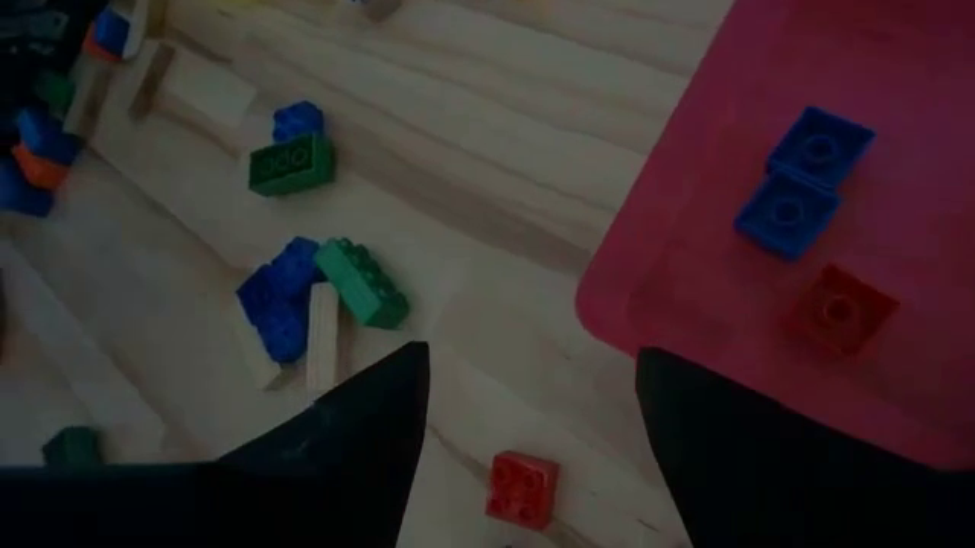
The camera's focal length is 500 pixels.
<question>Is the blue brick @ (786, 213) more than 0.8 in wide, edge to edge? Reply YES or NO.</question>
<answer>YES</answer>
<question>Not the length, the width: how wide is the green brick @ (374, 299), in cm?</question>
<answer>3.0 cm</answer>
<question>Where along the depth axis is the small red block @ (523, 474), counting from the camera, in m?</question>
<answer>0.261 m</answer>
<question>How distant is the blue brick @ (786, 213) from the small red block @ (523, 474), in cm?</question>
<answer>18.4 cm</answer>
